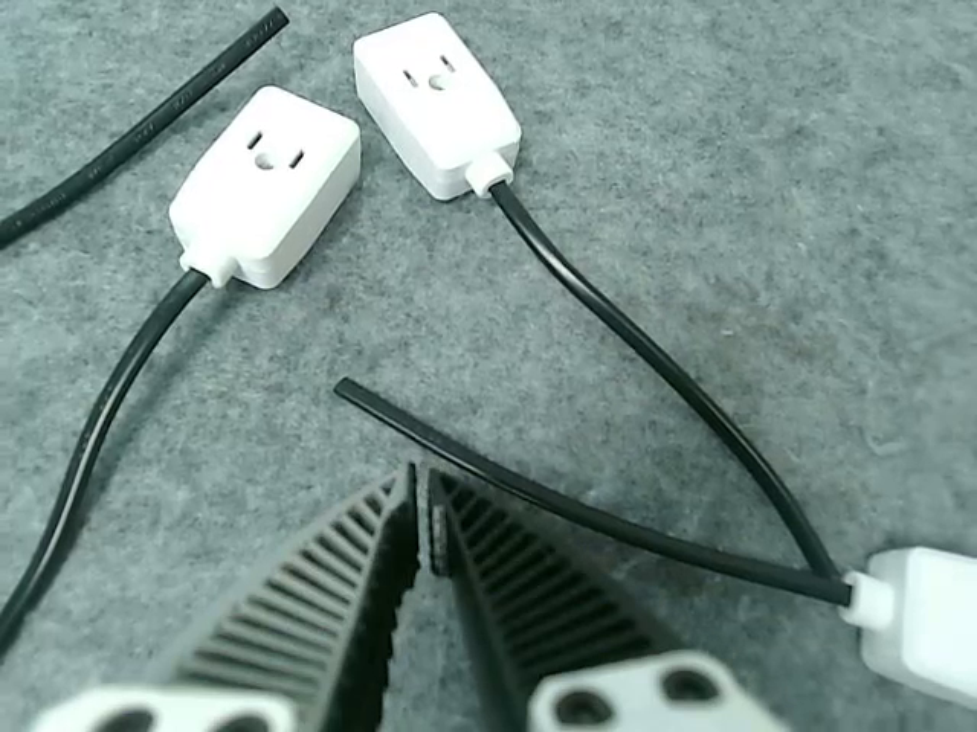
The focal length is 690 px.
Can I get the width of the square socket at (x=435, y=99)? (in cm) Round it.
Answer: Approximately 3 cm.
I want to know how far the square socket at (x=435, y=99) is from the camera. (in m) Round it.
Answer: It's about 0.18 m away.
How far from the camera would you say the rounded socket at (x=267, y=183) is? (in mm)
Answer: It's about 166 mm away.
